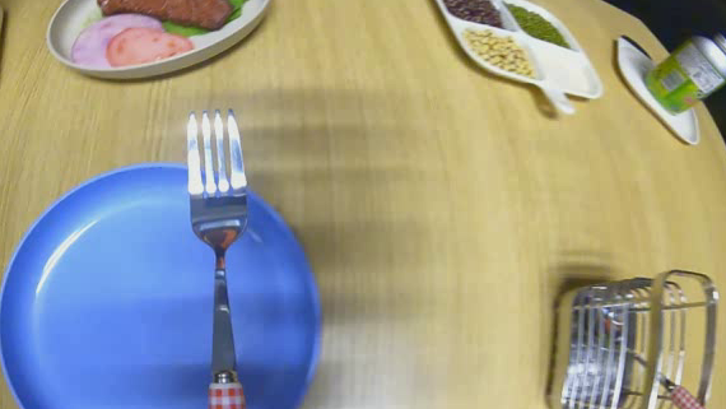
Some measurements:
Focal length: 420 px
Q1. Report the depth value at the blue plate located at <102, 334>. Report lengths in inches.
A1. I'd say 8 in.

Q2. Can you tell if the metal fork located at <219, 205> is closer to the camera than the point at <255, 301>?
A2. yes

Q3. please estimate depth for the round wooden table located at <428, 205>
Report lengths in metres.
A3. It's 0.27 m away.

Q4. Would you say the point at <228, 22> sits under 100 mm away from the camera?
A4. no

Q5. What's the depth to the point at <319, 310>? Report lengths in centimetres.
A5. Approximately 21 cm.

